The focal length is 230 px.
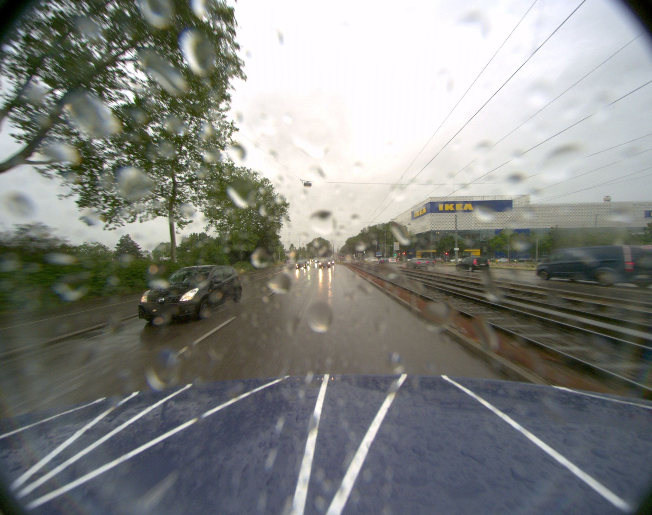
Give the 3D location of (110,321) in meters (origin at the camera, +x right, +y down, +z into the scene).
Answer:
(-6.37, 1.80, 6.72)

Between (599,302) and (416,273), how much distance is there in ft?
46.3

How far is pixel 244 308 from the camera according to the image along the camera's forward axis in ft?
26.3

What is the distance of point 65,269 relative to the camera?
29.9 feet

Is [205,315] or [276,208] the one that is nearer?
[205,315]

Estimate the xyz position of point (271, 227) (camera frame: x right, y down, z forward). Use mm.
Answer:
(-8154, -4755, 33214)

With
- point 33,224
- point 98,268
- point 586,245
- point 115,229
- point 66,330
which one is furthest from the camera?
point 586,245

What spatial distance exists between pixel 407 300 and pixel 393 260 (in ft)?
176

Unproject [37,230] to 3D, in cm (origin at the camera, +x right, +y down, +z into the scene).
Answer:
(-1121, -113, 886)

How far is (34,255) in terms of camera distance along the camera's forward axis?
8.63 meters

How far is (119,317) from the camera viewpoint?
7234 mm

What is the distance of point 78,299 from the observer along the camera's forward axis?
29.4ft

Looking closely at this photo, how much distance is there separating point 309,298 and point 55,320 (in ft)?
26.0

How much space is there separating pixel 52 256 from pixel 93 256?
1261 millimetres

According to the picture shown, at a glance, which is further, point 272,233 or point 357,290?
point 272,233

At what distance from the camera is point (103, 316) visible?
24.2 feet

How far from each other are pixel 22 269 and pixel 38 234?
5.47ft

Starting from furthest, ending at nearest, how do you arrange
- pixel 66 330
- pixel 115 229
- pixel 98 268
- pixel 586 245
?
pixel 586 245 → pixel 115 229 → pixel 98 268 → pixel 66 330

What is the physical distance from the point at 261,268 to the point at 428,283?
27266mm

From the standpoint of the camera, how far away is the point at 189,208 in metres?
19.9

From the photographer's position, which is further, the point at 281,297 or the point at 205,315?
the point at 281,297

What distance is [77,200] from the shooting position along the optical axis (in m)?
11.2

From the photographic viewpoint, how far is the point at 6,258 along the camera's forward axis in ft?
26.1
